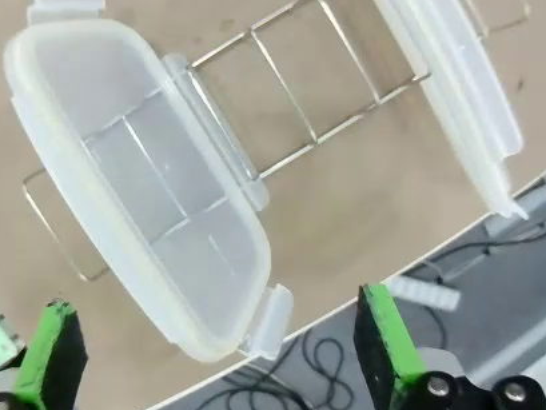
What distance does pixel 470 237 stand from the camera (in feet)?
4.222

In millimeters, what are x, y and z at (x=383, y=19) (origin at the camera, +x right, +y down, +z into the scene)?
(81, -131, 324)

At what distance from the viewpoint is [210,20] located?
0.320m

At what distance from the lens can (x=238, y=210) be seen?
0.314 m

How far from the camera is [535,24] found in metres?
0.328

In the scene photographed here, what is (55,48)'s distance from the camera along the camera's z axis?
0.668 feet

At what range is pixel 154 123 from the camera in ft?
0.875

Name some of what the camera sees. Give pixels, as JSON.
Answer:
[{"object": "clear lid", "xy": [417, 18]}]

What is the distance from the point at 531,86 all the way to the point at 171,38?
0.277 m

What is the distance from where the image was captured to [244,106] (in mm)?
333

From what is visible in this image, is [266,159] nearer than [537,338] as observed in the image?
Yes

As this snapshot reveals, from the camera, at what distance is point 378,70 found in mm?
331

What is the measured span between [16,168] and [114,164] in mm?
182

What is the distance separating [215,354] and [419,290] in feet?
3.843

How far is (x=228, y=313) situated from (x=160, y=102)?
0.135 m

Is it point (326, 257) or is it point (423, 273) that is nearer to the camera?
point (326, 257)

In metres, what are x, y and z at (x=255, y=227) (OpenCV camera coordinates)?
(-0.011, 0.015, 0.322)

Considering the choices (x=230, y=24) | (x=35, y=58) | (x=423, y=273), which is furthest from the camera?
(x=423, y=273)
